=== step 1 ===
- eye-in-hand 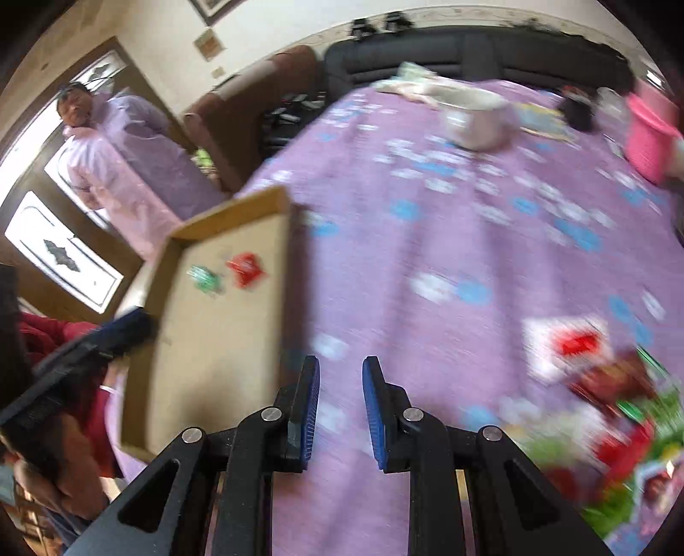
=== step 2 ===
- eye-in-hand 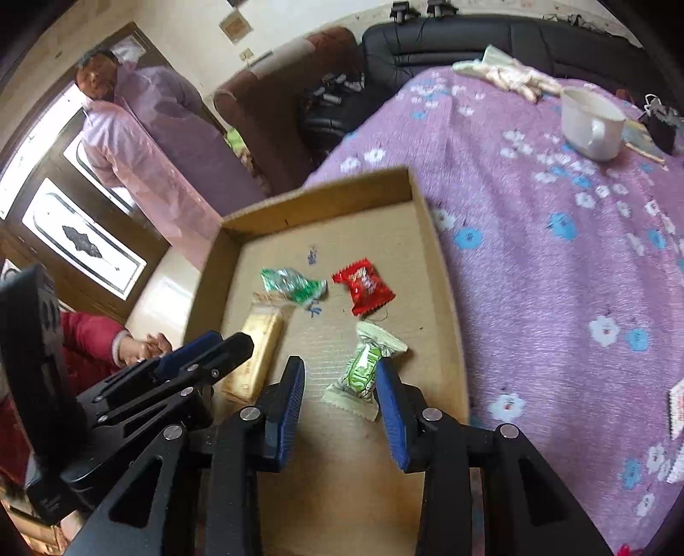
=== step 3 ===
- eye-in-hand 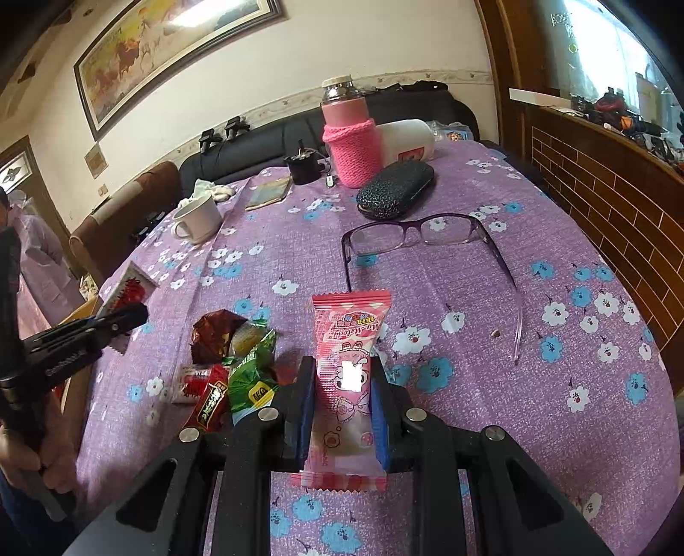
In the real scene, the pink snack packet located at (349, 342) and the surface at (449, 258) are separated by 16.4 centimetres, point to point.
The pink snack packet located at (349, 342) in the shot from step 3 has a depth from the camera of 11.6 centimetres.
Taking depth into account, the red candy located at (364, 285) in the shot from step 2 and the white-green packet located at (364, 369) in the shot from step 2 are 5.9 centimetres apart.
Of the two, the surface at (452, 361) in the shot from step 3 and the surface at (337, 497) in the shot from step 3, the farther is the surface at (452, 361) in the shot from step 3.
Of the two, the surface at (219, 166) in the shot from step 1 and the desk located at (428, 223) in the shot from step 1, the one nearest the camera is the desk located at (428, 223) in the shot from step 1.
